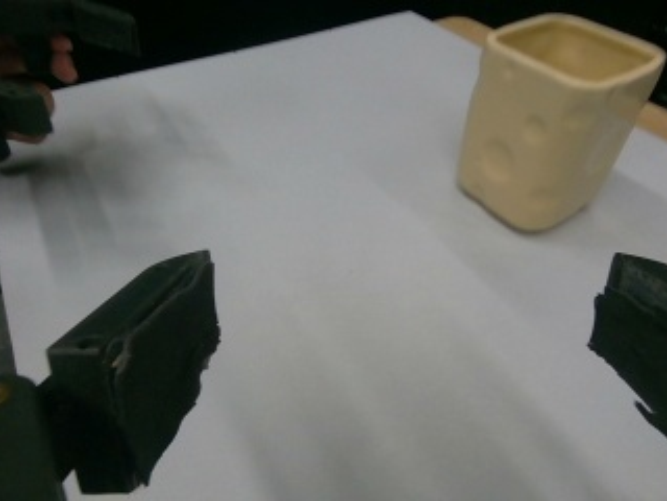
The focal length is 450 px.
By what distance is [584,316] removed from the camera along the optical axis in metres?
0.26

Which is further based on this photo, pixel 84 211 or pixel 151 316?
pixel 84 211

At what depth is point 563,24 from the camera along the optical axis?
27.9 cm

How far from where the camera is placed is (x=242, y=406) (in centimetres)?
22.5

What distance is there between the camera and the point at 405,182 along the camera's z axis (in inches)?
13.55

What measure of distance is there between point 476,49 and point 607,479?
18.17 inches

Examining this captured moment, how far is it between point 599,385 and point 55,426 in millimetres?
243

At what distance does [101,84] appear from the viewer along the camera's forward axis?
0.46 metres

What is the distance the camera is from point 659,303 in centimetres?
7.1

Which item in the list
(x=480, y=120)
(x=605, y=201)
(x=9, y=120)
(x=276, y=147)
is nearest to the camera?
(x=9, y=120)

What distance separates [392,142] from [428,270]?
14.3 centimetres

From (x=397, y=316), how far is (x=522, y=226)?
0.11 meters

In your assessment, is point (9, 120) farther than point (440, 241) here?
No

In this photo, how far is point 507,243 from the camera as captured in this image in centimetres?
29.8

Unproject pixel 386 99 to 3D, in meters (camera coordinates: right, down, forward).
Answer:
(0.052, -0.145, 0.432)

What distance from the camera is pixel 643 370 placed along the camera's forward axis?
75mm

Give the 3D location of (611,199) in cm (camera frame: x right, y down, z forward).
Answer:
(21.0, -3.8, 32.7)

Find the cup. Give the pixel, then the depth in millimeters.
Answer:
(559, 120), 236 millimeters
